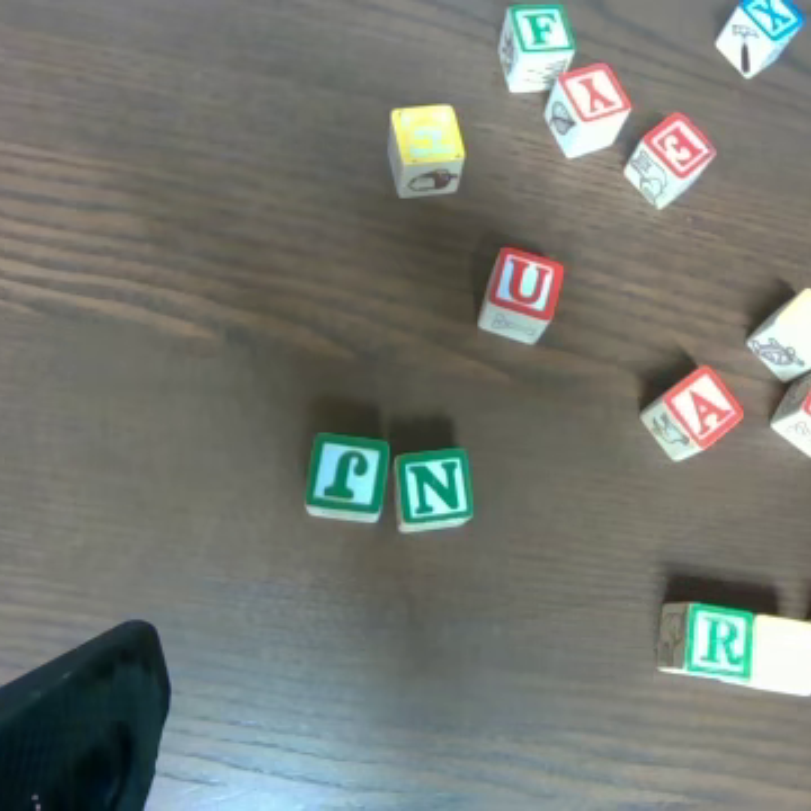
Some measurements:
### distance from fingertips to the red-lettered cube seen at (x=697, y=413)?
25 cm away.

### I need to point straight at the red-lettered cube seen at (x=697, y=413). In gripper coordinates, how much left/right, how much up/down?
Go 8 cm to the right and 8 cm down.

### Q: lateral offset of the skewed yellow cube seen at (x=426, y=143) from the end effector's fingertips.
Just about 4 cm to the left.

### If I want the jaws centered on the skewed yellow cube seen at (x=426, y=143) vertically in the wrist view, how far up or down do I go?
Nudge it 3 cm up.

